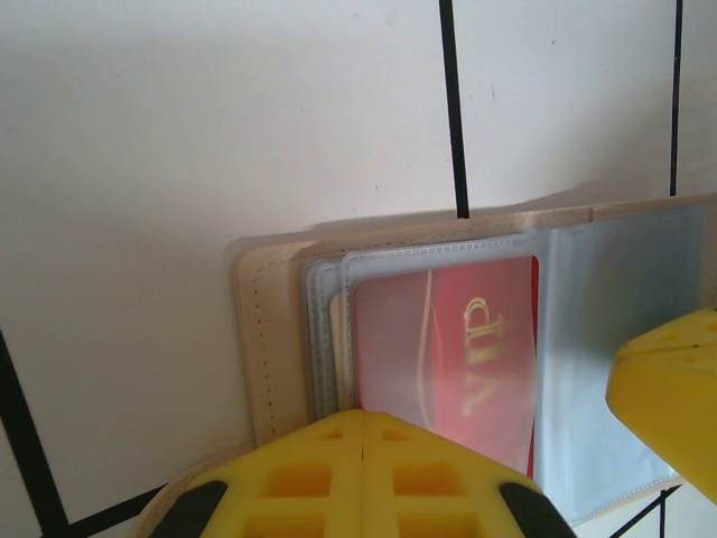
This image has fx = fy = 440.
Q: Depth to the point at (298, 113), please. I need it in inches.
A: 3.5 in.
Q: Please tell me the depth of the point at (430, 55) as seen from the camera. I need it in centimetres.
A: 10.1 cm.
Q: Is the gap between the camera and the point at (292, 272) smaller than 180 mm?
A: Yep.
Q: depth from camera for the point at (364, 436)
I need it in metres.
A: 0.078 m.
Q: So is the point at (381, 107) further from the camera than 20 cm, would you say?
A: Nope.
